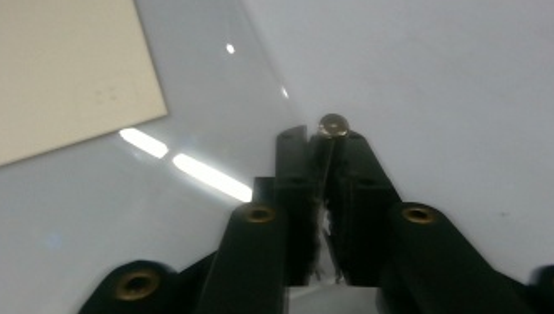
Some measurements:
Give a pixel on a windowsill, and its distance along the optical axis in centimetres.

I can't tell, because I don't see any windowsill.

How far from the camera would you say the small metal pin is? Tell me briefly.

Around 9.1cm.

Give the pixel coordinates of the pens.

I can't tell, because I don't see any pens.

